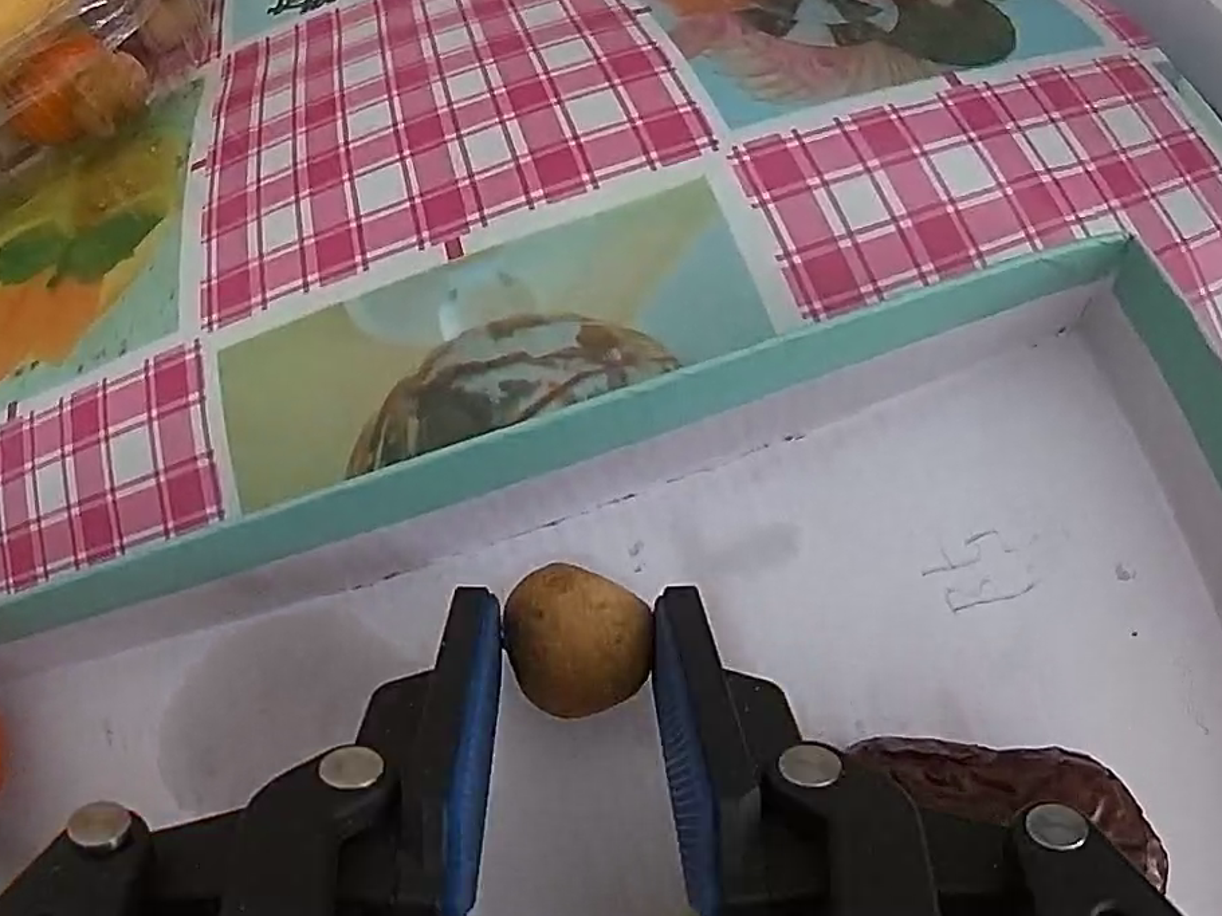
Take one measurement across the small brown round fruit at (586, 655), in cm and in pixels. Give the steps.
Real size ≈ 2.4 cm
Edge pixels: (556, 563), (605, 711)
Size in the image = √((605 - 556)² + (711 - 563)²) = 156 px
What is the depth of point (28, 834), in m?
0.13
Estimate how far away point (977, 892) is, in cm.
6.0
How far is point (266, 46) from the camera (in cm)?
23.3
